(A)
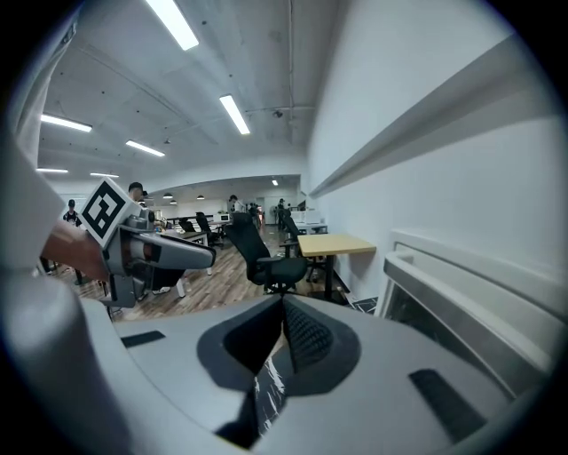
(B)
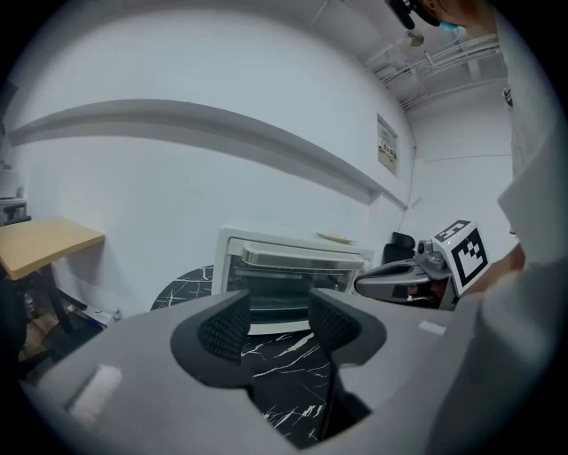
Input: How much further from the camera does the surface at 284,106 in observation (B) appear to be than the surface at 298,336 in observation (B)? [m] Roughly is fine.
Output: 0.3 metres
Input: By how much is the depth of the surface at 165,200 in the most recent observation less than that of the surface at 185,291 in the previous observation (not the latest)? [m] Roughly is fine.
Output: 0.9 metres
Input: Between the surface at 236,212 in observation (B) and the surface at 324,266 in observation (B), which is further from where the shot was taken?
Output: the surface at 236,212 in observation (B)
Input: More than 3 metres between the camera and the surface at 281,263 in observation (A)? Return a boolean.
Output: false
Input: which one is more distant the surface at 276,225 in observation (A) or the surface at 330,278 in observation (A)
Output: the surface at 276,225 in observation (A)
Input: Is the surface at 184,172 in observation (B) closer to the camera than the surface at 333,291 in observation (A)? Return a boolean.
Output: true
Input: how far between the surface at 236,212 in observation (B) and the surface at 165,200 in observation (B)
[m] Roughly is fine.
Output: 0.4 metres
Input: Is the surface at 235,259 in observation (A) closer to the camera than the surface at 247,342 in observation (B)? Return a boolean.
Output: false
